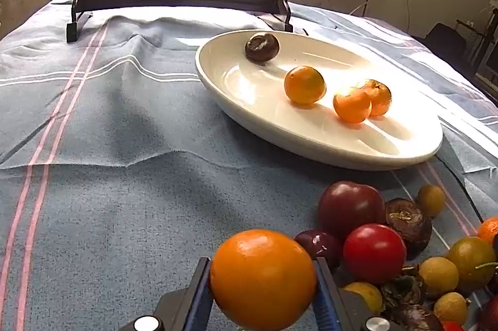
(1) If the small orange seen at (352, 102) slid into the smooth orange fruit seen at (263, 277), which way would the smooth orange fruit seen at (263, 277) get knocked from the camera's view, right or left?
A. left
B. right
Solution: A. left
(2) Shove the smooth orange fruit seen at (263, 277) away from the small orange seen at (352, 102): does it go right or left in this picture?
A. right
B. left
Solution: B. left
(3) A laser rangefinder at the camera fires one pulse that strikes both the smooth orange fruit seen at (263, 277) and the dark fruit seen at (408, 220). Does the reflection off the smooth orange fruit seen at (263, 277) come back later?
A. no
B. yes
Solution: A. no
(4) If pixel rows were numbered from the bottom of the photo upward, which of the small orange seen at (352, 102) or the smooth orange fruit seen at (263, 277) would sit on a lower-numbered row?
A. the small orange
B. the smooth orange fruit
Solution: B. the smooth orange fruit
